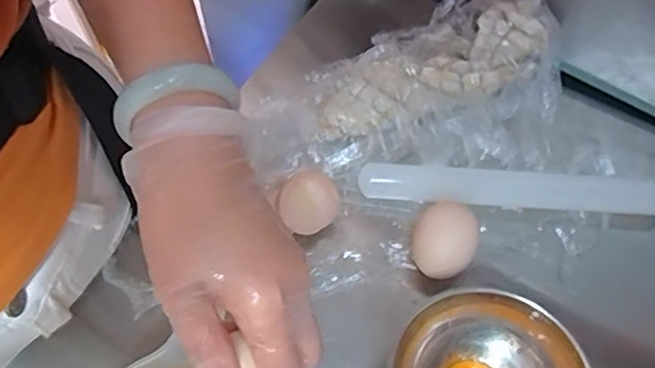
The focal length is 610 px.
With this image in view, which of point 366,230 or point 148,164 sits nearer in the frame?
point 148,164

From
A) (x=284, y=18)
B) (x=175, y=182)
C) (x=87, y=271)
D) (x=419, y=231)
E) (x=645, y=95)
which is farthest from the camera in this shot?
(x=284, y=18)

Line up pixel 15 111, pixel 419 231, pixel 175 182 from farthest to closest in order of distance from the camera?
pixel 419 231 → pixel 15 111 → pixel 175 182

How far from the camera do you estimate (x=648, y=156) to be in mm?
529

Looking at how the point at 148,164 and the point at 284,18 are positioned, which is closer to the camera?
the point at 148,164

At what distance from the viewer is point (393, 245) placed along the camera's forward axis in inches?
17.58

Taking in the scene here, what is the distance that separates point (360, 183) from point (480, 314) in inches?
5.26

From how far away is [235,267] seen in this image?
0.853 ft

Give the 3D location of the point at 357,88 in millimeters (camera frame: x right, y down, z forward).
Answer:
(21, -71, 458)

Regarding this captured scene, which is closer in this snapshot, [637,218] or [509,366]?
[509,366]

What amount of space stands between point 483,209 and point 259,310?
0.823ft

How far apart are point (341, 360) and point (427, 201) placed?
133 millimetres

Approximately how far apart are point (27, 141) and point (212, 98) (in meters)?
0.104

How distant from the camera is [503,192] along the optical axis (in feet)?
1.509

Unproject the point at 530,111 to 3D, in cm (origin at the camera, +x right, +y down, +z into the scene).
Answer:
(15.1, -5.5, 47.2)

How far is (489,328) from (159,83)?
244mm

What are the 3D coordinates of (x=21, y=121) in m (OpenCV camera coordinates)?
(-0.156, -0.032, 0.300)

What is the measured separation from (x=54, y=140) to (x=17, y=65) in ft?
0.142

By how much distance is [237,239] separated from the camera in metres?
0.263

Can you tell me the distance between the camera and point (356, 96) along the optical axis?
18.20 inches

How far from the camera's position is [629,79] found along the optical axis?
1.582 feet

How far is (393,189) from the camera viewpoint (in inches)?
18.15

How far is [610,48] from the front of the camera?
0.470m
